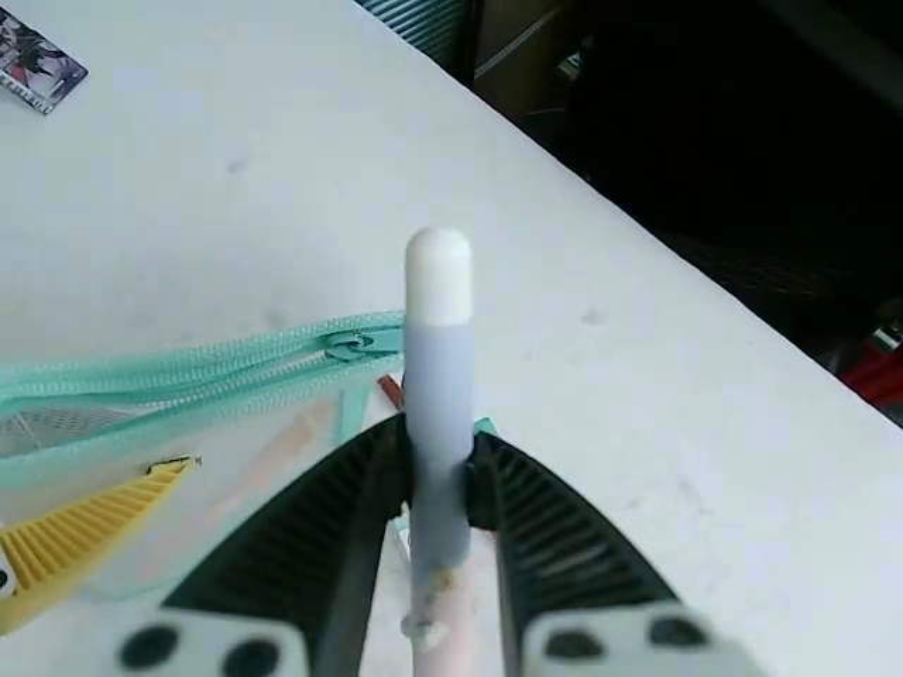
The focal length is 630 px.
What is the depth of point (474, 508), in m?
0.13
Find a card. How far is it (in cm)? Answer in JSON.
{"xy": [31, 72], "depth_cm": 42.0}
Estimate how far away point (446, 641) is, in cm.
14.3
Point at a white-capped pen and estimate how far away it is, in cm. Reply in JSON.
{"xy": [439, 354], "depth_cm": 12.7}
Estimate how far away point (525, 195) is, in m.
0.49
